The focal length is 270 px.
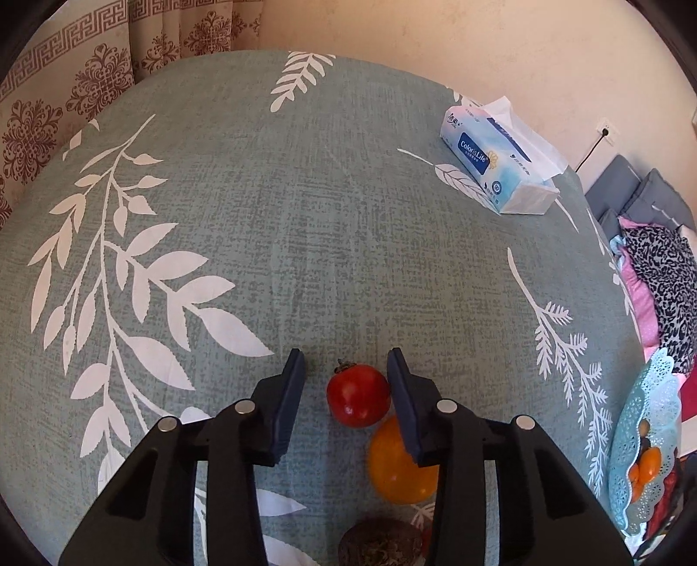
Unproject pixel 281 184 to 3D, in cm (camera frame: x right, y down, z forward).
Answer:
(-4.4, -7.0, 17.0)

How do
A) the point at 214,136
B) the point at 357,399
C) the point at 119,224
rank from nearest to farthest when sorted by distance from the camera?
the point at 357,399, the point at 119,224, the point at 214,136

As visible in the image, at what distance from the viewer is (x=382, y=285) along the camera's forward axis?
0.153m

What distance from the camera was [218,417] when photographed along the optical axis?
71mm

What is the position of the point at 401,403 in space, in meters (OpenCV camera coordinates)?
(0.020, 0.041, 0.089)

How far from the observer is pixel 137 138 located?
16.7cm

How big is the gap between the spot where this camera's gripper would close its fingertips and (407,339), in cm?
3.6

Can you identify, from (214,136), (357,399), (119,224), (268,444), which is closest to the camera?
(268,444)

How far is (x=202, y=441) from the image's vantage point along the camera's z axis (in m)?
0.064

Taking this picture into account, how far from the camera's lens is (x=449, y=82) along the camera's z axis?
2.288ft

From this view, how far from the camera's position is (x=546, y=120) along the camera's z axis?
28.32 inches

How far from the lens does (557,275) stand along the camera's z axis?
0.197m

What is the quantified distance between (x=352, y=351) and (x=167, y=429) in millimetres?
93

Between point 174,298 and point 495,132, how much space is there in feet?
0.988

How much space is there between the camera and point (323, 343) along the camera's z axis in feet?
0.429

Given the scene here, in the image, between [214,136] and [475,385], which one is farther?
[214,136]

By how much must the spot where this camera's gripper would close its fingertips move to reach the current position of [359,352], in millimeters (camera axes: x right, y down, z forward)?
(7, -2, 2)

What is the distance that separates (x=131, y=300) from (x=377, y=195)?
0.174m

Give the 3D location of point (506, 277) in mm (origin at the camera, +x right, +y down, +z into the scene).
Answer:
(122, -8, 178)

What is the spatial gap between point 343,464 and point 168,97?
0.379 metres

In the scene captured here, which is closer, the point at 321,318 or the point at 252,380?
the point at 252,380

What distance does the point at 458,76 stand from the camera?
0.673 metres

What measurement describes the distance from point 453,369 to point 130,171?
27.1 centimetres

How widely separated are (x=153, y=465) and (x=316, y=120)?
26.7 centimetres

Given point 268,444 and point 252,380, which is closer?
point 268,444

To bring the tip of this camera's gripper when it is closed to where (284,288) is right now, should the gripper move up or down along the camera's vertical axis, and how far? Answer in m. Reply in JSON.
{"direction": "up", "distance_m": 0.035}

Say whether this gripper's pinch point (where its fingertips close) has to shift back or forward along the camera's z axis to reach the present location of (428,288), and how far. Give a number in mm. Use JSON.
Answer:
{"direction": "forward", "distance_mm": 29}
